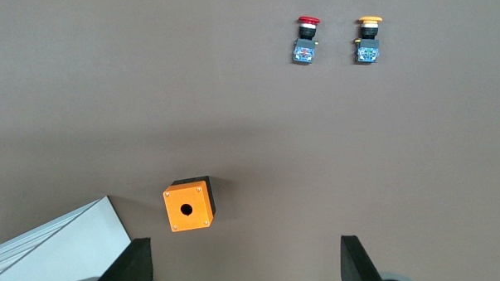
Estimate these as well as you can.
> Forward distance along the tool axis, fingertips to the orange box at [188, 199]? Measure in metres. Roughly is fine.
About 0.40 metres
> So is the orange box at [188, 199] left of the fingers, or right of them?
Left
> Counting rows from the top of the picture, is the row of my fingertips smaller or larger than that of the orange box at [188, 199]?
Larger
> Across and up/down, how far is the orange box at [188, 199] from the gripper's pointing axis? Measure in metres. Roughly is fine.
Left 0.12 metres / down 0.12 metres
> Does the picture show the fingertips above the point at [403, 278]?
Yes
